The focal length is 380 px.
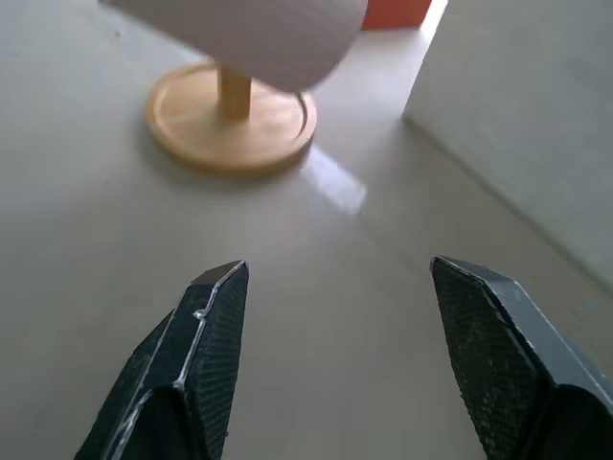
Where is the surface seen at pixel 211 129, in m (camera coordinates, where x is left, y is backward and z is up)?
(0.063, -0.261, 0.069)

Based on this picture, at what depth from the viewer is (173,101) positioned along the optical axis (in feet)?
0.899

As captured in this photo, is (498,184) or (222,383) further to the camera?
(498,184)

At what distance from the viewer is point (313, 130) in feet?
0.922

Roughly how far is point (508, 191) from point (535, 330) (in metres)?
0.223

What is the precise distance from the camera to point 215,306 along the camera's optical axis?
0.239 feet

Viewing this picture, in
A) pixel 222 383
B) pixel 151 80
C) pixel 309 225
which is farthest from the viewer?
pixel 151 80

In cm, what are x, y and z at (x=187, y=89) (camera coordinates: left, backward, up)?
(8.6, -28.3, 10.6)

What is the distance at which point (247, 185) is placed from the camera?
24.9 cm

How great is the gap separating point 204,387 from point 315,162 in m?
0.220

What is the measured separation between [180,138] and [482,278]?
0.224 meters

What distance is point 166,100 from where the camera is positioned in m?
0.274

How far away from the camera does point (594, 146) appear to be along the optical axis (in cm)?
19.8

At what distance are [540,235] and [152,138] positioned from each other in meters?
0.274

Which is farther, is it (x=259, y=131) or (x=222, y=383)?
(x=259, y=131)

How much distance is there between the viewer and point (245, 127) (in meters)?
0.267

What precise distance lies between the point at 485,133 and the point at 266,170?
14.8 cm

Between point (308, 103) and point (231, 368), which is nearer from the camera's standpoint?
point (231, 368)

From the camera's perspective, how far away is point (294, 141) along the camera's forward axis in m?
0.270

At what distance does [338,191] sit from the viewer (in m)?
0.257

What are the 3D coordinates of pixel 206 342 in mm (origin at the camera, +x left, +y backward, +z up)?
(17, -67, -20)

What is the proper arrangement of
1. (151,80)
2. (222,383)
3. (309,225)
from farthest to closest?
(151,80) > (309,225) > (222,383)
